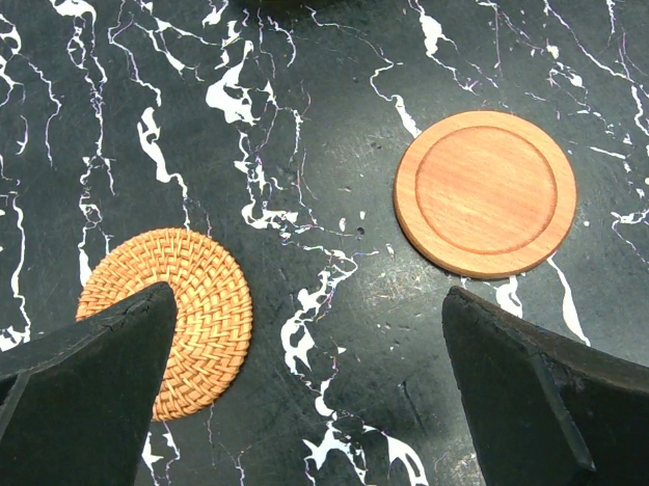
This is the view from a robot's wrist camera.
Quick one: in the image, is the wicker coaster at x=171, y=257 right of the ringed coaster at x=483, y=185 or left of it? left
Is the ringed coaster at x=483, y=185 slimmer than 5 cm? No.
